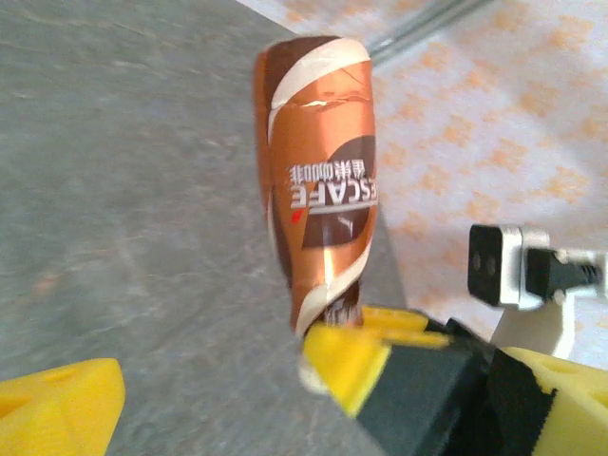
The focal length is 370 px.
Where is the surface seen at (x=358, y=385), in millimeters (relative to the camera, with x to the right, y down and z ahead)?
(25, 67, 160)

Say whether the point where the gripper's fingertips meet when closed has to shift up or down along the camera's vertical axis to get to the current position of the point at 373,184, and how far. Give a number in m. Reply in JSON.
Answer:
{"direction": "up", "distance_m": 0.055}

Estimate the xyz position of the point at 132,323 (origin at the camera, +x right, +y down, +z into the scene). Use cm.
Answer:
(-13.2, 7.5, 29.5)

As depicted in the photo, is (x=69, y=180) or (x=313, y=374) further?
(x=69, y=180)

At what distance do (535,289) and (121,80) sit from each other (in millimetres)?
362

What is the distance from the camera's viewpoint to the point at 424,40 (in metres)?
0.672

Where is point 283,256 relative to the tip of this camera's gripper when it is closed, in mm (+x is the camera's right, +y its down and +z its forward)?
(-9, -21, 83)

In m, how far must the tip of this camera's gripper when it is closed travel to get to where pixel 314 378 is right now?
0.094

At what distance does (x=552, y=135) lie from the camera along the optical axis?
1.862 feet

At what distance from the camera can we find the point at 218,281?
1.210 ft

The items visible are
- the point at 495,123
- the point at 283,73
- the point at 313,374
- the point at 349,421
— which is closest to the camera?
the point at 283,73

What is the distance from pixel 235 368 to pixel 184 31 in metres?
0.369

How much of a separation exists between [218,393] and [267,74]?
0.285 meters

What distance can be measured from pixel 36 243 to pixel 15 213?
24 mm

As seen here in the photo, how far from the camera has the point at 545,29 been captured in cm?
56.4

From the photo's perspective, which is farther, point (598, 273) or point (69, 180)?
point (69, 180)

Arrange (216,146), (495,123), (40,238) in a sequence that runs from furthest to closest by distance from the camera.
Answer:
(495,123), (216,146), (40,238)

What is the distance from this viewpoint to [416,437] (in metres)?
0.159

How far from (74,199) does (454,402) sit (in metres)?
0.287

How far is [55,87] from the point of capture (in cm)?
29.4

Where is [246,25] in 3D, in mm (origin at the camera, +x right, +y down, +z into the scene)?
(-74, -284, 517)

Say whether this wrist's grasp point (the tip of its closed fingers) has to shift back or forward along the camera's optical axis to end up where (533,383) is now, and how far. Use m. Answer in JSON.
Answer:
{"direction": "back", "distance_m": 0.018}

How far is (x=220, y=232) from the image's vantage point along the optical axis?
15.26 inches

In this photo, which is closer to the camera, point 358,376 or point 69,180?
point 358,376

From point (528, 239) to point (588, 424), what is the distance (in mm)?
129

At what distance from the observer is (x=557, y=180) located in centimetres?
56.7

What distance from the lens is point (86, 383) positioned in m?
0.081
